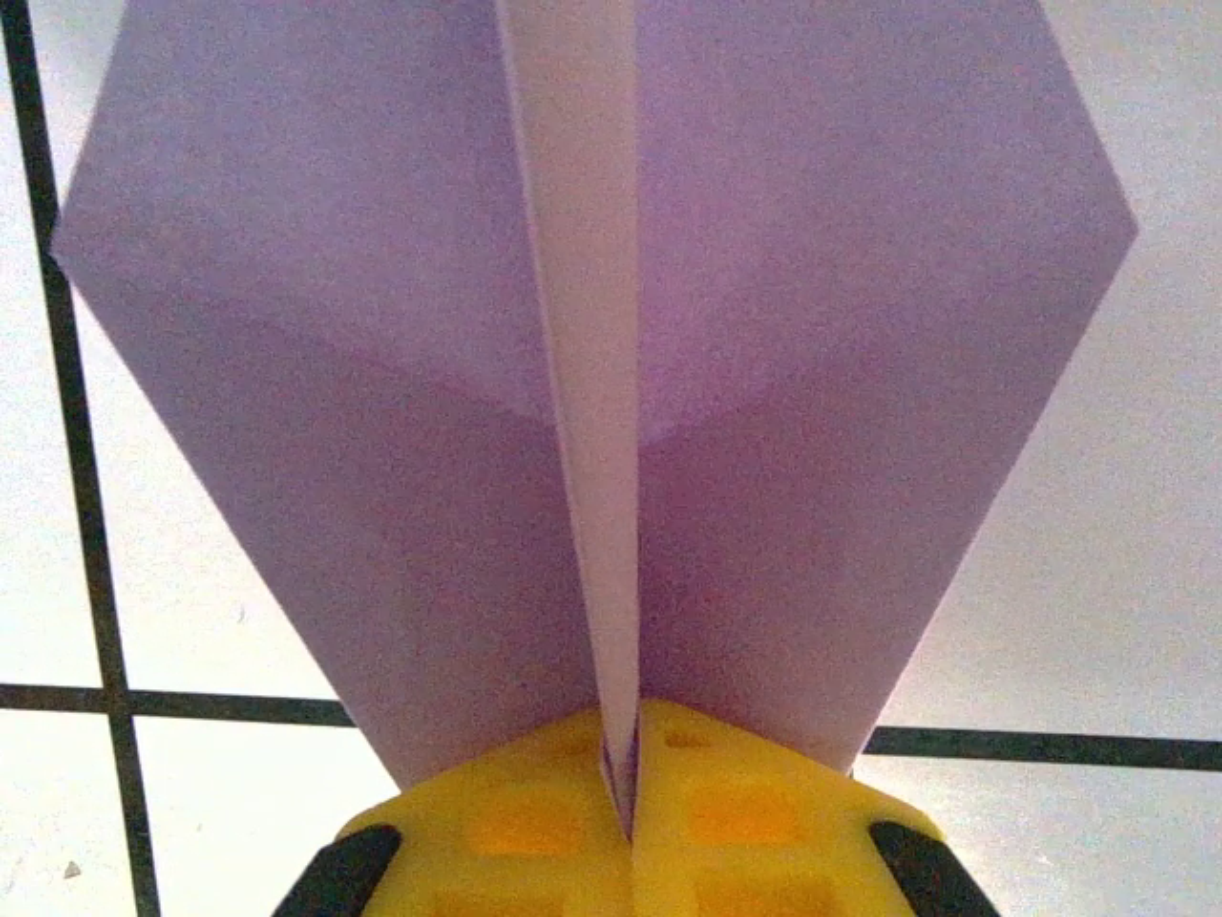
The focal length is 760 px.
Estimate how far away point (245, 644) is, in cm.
10.3
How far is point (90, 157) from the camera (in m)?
0.092
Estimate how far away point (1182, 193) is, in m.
0.079
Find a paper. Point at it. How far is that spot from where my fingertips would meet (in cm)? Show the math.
Where the fingertips would meet: at (627, 745), depth ≈ 9.3 cm
Paper: at (583, 339), depth ≈ 8.5 cm
Ahead = object depth − fingertip depth = 8.5 − 9.3 = -0.8 cm
Right of the fingertips ≈ -0.5 cm
Down from the fingertips ≈ -4.9 cm
Straight-line distance = √(ahead² + right² + down²) = √((-0.8)² + (-0.5)² + (-4.9)²) = 5.0 cm
